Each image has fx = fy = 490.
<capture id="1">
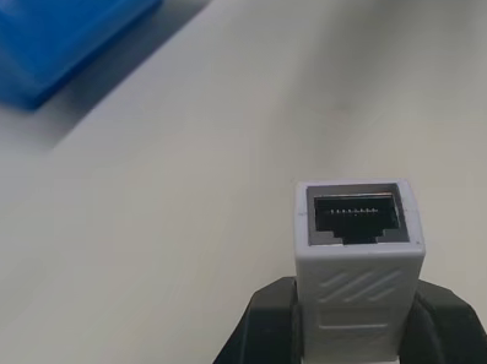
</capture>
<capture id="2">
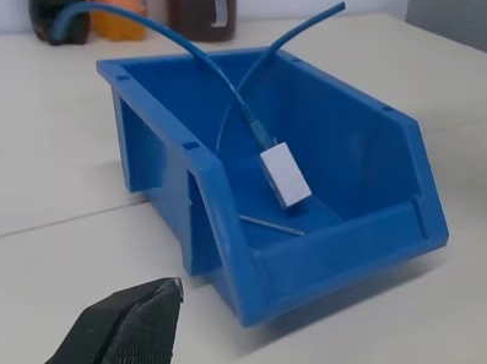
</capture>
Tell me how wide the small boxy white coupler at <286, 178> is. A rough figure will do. 2 cm.
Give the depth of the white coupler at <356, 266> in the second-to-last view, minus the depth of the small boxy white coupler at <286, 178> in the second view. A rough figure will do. -20 cm.
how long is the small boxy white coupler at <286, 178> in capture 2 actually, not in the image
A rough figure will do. 3 cm.
